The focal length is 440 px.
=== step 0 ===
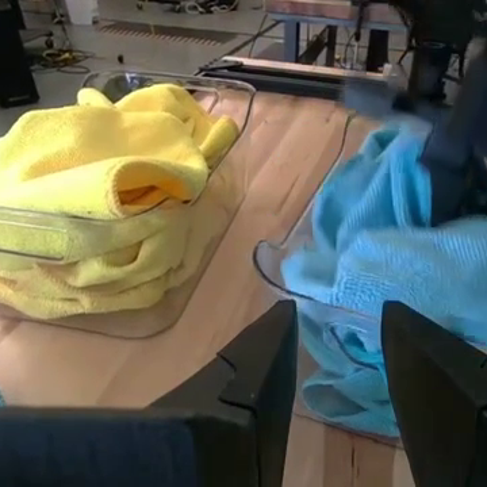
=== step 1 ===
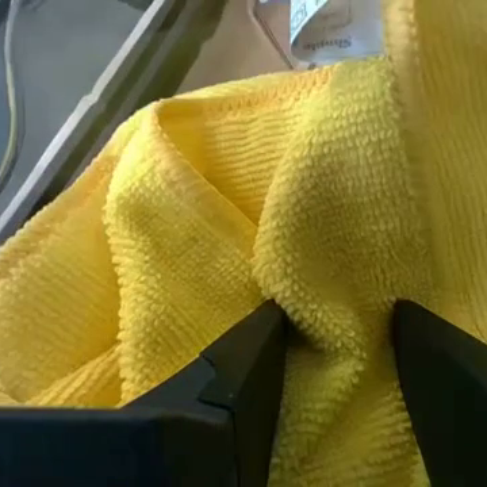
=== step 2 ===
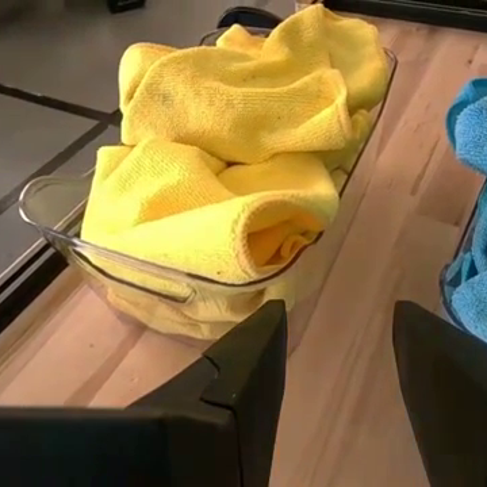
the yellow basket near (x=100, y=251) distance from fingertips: 158 millimetres
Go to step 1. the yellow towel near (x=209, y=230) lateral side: left
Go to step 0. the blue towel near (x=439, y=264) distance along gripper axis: 93 millimetres
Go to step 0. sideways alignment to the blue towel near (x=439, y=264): right 52 millimetres
